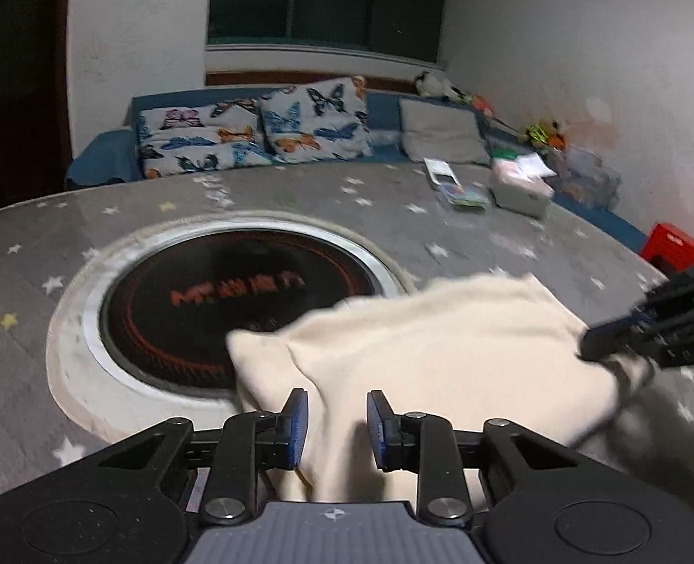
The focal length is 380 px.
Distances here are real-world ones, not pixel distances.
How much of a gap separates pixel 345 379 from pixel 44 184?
247.6 cm

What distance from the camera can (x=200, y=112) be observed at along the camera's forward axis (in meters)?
1.67

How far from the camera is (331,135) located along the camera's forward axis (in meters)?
1.97

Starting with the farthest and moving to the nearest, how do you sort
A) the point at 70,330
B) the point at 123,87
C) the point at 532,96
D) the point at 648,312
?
the point at 532,96 → the point at 123,87 → the point at 70,330 → the point at 648,312

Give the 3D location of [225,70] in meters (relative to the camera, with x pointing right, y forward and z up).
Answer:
(-0.722, 1.979, 1.293)

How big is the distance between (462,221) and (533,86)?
2458 mm

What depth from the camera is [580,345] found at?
0.784 feet

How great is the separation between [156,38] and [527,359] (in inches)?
86.44

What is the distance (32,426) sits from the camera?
0.515 ft

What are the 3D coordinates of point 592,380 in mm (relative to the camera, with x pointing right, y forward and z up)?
(161, 207, -61)

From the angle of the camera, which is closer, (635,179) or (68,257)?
(68,257)

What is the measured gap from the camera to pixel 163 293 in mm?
292

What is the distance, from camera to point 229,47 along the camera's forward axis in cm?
209.9

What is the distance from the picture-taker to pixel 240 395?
204mm

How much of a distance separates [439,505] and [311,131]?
6.723ft

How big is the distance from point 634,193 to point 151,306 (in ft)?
7.86

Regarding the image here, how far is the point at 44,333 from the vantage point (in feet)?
0.73

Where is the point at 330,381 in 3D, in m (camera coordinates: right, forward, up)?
(-0.009, 0.193, -0.052)

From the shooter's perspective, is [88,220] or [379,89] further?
[379,89]

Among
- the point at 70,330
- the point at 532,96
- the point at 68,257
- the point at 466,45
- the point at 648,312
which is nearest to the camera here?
the point at 648,312

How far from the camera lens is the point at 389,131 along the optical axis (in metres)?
2.25

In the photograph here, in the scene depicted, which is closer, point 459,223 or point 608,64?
point 459,223

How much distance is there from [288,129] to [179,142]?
570 millimetres
